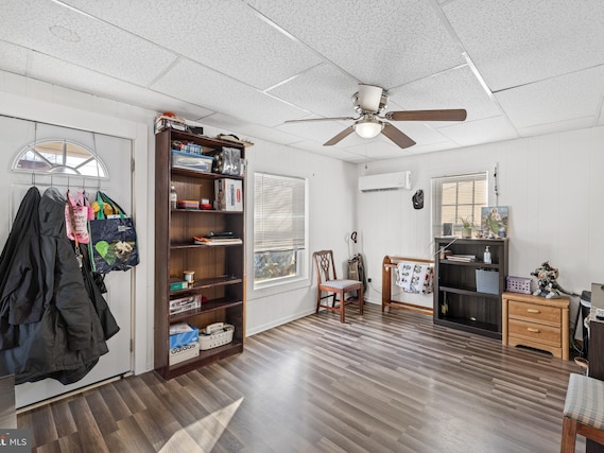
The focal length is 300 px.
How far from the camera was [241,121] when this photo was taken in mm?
3150

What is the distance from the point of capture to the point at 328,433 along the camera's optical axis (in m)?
2.04

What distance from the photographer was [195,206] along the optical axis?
294 centimetres

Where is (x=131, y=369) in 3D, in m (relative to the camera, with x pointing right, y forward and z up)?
(-1.56, 2.75, -1.31)

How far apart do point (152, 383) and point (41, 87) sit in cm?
252

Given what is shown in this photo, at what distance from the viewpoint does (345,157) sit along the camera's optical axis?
4876 mm

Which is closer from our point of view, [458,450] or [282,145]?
[458,450]

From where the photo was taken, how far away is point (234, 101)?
8.62ft

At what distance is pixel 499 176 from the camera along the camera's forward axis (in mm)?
3943

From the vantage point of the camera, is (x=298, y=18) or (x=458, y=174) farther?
(x=458, y=174)

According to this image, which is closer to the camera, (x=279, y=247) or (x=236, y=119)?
(x=236, y=119)

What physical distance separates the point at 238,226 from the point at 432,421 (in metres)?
2.41

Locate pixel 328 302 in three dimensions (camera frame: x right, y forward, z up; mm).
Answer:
(422, 4898, -1229)

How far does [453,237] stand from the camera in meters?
4.16

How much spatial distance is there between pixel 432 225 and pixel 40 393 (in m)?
4.65

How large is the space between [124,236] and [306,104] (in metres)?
1.96

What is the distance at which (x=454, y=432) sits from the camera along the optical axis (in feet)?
6.77

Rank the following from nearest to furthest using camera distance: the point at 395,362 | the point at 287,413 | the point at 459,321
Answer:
the point at 287,413, the point at 395,362, the point at 459,321

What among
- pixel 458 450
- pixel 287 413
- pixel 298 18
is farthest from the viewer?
pixel 287 413

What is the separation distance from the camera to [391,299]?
4934mm

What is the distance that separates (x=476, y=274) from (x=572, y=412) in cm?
262

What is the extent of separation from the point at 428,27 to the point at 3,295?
9.90 feet

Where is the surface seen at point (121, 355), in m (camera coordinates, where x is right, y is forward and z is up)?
(-1.61, 2.69, -1.16)
